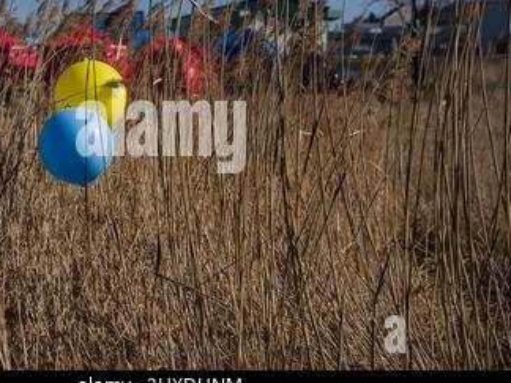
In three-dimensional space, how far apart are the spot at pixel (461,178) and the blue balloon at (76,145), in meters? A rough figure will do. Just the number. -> 1.2
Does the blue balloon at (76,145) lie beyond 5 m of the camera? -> nope
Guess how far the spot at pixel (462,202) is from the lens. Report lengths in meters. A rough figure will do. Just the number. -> 3.3
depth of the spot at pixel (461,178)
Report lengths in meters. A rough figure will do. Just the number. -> 3.3
